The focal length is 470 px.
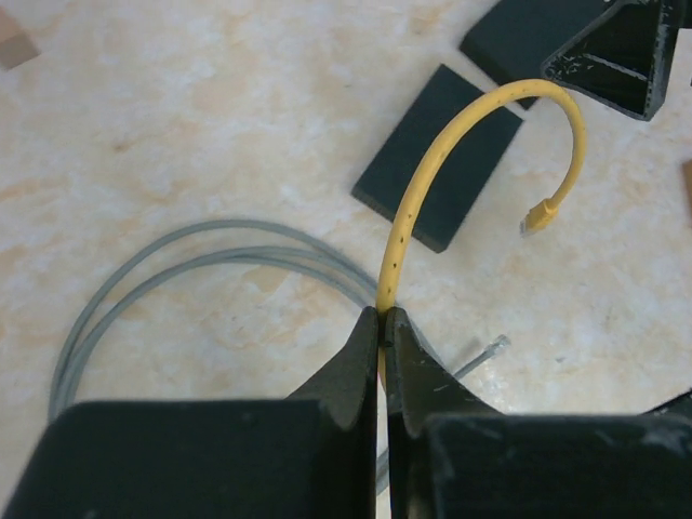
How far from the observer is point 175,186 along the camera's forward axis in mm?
420

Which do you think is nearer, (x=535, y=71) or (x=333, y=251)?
(x=333, y=251)

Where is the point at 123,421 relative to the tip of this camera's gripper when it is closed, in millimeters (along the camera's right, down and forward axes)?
(-28, -8, -114)

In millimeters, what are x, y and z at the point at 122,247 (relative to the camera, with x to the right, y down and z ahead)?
(-186, -10, 406)

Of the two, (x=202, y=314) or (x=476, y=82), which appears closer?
(x=202, y=314)

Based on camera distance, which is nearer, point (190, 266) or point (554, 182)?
point (190, 266)

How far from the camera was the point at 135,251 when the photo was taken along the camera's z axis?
15.97 inches

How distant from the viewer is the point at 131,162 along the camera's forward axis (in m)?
0.421

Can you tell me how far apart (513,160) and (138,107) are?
1.172 ft

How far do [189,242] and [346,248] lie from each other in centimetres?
13.5

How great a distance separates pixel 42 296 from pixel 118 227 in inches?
3.07

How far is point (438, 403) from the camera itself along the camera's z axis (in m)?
0.078

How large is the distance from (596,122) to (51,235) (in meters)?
0.534

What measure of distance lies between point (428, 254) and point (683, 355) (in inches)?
11.12

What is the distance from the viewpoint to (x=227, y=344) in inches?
15.72

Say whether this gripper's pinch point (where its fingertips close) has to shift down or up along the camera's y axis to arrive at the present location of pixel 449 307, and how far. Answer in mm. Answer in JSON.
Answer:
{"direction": "down", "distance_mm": 25}

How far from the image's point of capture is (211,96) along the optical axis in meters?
0.440

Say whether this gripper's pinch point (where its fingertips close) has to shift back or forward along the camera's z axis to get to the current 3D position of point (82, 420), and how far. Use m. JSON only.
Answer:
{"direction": "back", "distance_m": 0.114}

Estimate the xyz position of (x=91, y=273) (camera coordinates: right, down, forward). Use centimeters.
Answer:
(-20.8, 1.1, 39.9)

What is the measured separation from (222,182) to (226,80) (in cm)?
10.0

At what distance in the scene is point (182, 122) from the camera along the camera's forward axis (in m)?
0.432

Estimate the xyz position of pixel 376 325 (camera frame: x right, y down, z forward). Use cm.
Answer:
(0.9, 1.8, 12.8)

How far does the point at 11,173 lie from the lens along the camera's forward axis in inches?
16.06

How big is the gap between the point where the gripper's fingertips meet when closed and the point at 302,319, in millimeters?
267

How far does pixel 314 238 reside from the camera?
42.0 cm
